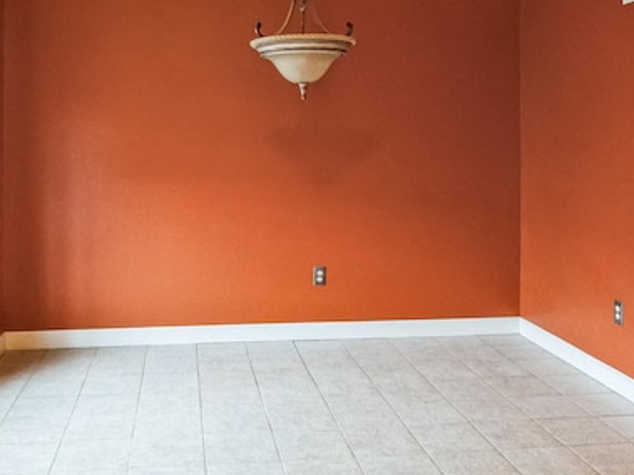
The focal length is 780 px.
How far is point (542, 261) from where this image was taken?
494 cm

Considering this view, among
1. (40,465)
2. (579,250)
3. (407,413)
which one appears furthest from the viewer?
(579,250)

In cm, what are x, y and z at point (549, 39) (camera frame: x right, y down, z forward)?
(139, -119, 470)

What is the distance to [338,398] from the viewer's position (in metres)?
3.91

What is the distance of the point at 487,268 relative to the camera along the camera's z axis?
5.20 metres

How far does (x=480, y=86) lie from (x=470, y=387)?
2.01 m

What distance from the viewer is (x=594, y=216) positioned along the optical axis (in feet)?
14.0

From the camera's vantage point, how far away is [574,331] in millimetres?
4543

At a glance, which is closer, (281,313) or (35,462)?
(35,462)

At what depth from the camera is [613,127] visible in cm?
403

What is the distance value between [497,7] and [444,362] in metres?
2.29

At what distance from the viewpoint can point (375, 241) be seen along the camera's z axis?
505 cm

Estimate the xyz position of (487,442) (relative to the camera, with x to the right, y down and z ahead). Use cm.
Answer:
(72, 87, 339)

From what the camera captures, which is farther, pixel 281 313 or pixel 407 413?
pixel 281 313

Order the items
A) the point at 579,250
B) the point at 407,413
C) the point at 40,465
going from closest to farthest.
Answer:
the point at 40,465 < the point at 407,413 < the point at 579,250

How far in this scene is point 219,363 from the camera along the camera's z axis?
176 inches

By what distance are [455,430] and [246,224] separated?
1956mm

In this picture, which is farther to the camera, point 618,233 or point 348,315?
point 348,315

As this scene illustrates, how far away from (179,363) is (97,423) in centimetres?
98

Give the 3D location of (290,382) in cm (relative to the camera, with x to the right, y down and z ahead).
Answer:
(-14, 76, 416)

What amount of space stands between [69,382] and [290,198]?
1.73 m

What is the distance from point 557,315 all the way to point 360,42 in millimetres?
2056

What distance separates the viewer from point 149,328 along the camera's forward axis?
4.85 metres
